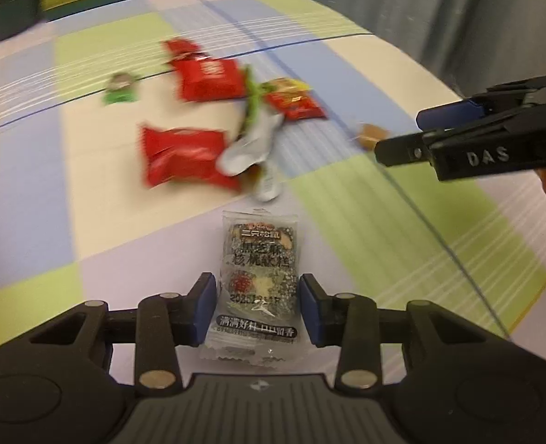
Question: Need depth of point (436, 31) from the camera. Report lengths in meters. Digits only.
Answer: 1.073

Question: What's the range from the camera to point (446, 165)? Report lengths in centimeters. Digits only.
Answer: 15.9

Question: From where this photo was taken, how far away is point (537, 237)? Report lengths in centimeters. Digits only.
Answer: 22.8

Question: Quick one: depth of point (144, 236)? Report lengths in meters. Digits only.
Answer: 0.197

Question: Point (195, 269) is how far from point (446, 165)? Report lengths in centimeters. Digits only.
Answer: 14.6

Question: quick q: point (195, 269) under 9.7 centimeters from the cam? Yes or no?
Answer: no

